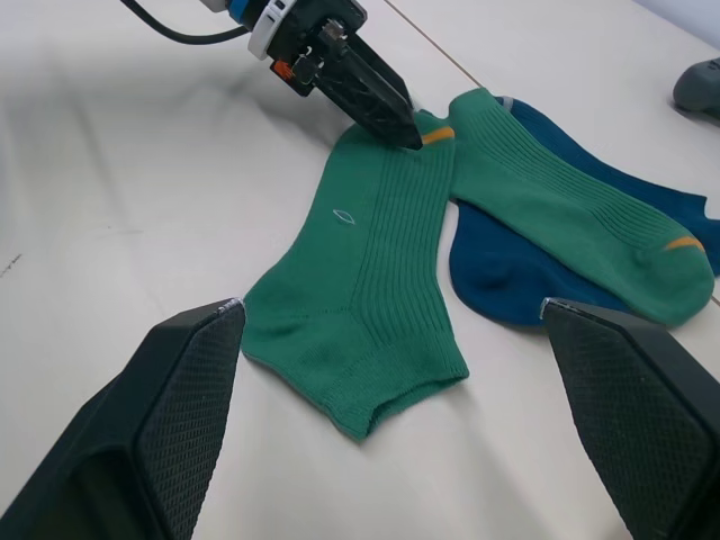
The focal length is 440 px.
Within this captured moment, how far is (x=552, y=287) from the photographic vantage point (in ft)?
0.78

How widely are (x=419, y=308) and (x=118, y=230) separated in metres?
0.16

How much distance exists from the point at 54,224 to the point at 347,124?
19.1 centimetres

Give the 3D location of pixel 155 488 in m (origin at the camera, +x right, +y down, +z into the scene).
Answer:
(-0.028, 0.030, 0.060)

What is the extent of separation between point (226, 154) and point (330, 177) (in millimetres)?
66

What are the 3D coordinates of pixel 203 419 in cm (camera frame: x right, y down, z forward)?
(-2.7, 2.6, 7.7)

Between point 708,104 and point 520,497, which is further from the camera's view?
point 708,104

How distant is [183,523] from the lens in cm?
6.8

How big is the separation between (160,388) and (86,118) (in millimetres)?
275

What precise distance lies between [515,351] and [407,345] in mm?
58

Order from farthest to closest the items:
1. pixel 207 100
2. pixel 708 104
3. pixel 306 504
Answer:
pixel 708 104, pixel 207 100, pixel 306 504

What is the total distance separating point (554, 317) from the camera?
10.0 centimetres

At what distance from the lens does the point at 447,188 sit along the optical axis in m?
0.28

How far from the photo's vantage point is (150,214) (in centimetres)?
23.1

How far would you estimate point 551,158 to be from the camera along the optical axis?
30.1cm

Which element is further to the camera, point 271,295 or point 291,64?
point 291,64

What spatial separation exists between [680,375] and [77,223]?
0.814 ft

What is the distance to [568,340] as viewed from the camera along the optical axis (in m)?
0.09

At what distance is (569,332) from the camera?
3.64 inches

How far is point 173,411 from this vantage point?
0.215 feet

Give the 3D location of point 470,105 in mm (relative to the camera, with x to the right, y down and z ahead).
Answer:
(81, -118, 314)

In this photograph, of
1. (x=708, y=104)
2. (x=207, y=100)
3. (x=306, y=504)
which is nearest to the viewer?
(x=306, y=504)

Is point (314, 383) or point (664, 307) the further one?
point (664, 307)
